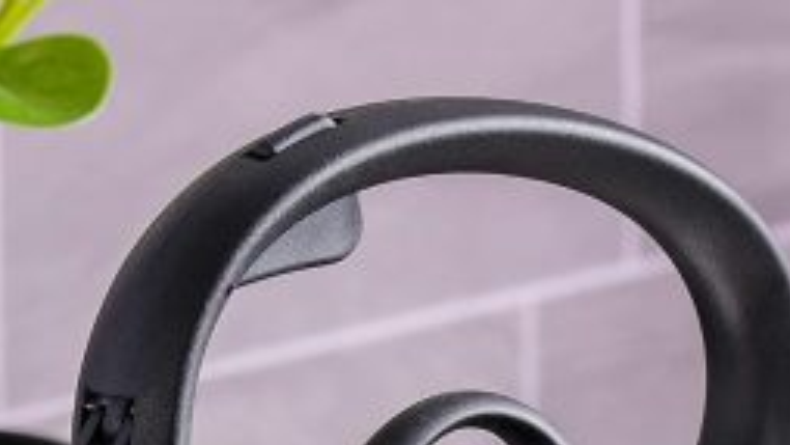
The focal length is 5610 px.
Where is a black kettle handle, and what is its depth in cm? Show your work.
Pixel: (396, 150)
Edge pixels: (85, 362), (788, 281)
Size in the image = √((788 - 85)² + (362 - 281)²) = 708 px
Actual size ≈ 13.6 cm
Distance = focal length × actual size / size in the image = 5610 × 13.6 / 708 = 107.8 cm
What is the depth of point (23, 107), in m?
1.332
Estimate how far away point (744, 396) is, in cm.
117.7
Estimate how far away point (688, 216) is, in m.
1.155
